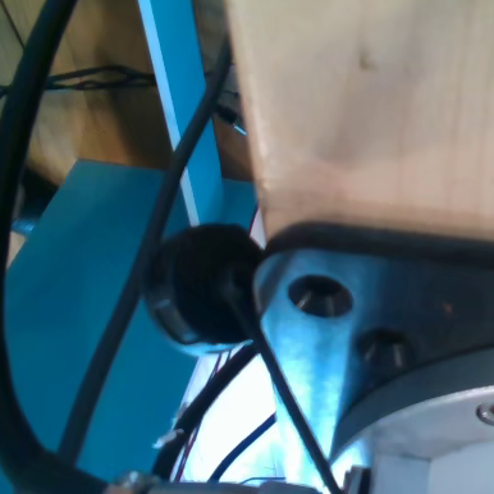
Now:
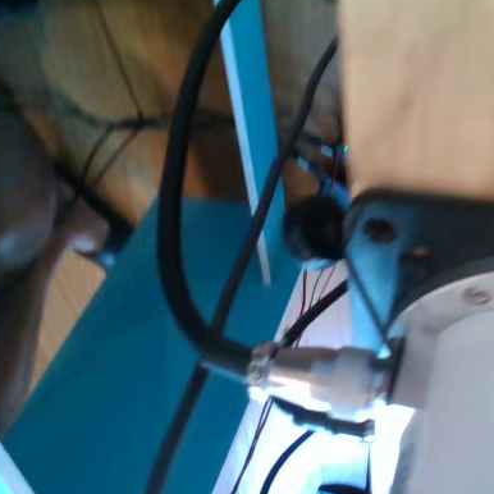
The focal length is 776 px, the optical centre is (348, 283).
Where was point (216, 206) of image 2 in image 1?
[143, 175]
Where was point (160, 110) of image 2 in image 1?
[75, 69]
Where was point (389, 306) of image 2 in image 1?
[337, 417]
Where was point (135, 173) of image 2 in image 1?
[48, 138]
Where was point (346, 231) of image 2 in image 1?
[259, 294]
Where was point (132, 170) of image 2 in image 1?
[45, 135]
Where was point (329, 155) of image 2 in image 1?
hidden
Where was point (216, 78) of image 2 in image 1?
[135, 33]
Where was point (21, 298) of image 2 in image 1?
out of view
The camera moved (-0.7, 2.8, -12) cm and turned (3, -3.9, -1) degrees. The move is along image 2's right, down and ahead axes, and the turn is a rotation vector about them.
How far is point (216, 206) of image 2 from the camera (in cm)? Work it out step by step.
Match in image 1: (143, 175)
Lens distortion: small
With the camera's turn undone = (143, 175) rotated by (-3, 3.9, 1) degrees = (201, 214)
Parallax in x = 201 - 216 = -15 px
Pixels from centre = 201 - 348 = -147 px
Depth = (focal length · move right - pixels from centre · move ahead) / parallax = (776 · (-0.7) - (-147) · (-12)) / (-15) = (-543.2 - 1764) / (-15) = -2307.2 / (-15) = 153.8 cm
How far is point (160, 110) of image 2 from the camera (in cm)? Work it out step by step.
Match in image 1: (75, 69)
Lens distortion: small
With the camera's turn undone = (75, 69) rotated by (-3, 3.9, 1) degrees = (139, 112)
Parallax in x = 139 - 160 = -21 px
Pixels from centre = 139 - 348 = -209 px
Depth = (focal length · move right - pixels from centre · move ahead) / parallax = (776 · (-0.7) - (-209) · (-12)) / (-21) = (-543.2 - 2508) / (-21) = -3051.2 / (-21) = 145.3 cm
